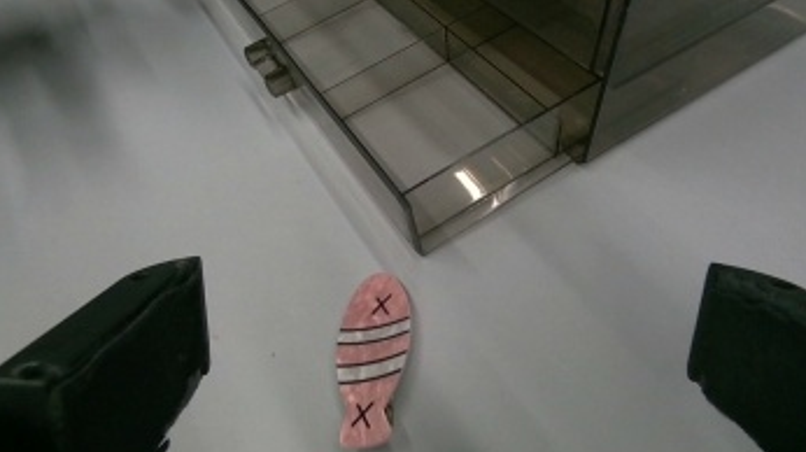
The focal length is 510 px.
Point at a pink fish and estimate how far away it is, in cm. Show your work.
Pixel: (373, 336)
Opposite edges: (372, 276), (372, 446)
Span in the image = 446 - 276 = 170 px
Real span ≈ 5.5 cm
Distance = focal length × real span / span in the image = 510 × 5.5 / 170 = 16.5 cm
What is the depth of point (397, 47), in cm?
24.3
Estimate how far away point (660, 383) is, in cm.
14.2
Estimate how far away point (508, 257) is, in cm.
17.2
